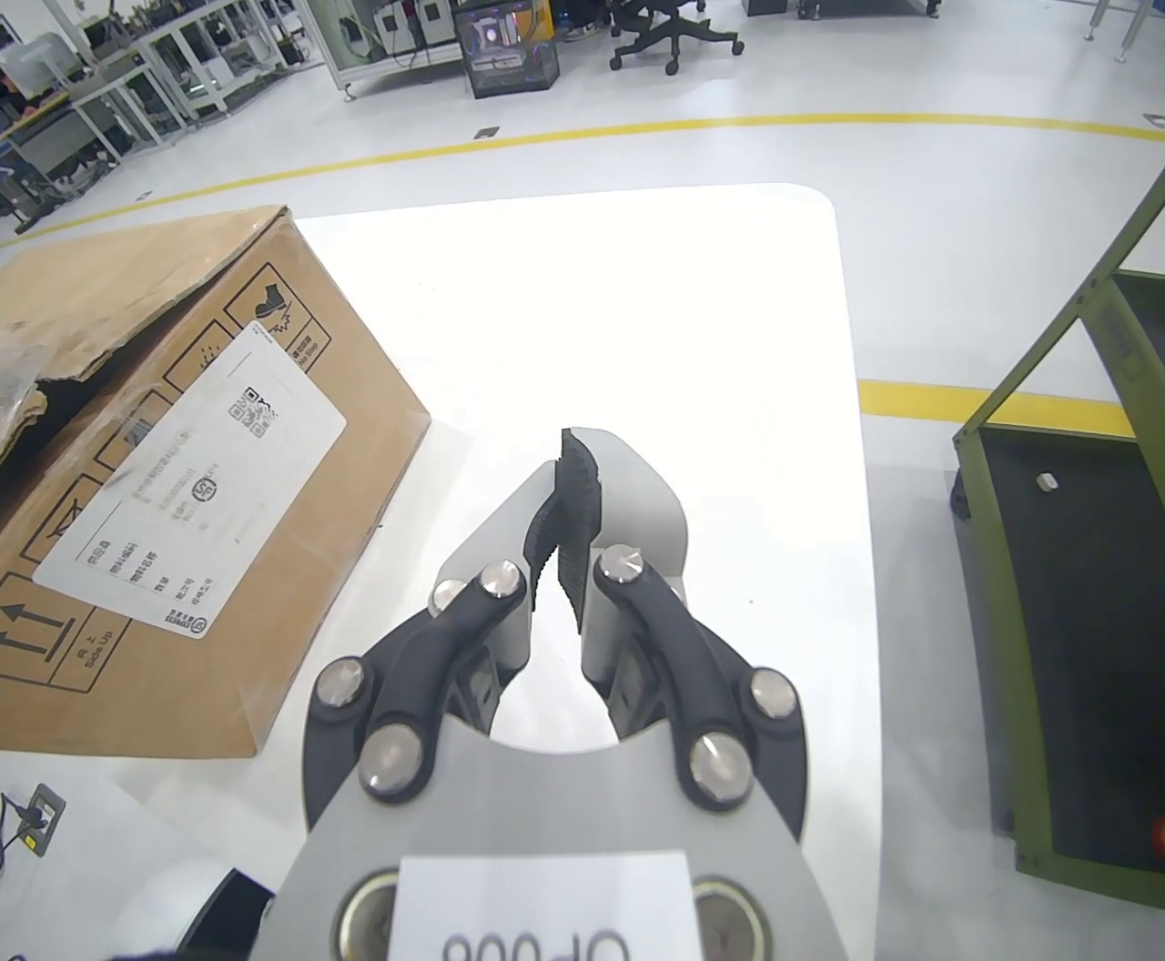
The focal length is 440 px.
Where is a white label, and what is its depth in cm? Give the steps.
Position in the image: (183, 484)
Opposite edges: (109, 611), (310, 379)
Span in the image = sqrt((310 - 109)^2 + (611 - 379)^2) = 307 px
Physical span ≈ 13.2 cm
Depth = focal length * physical span / span in the image = 440 * 13.2 / 307 = 18.9 cm
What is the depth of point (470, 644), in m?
0.076
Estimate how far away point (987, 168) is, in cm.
132.3
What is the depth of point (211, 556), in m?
0.196
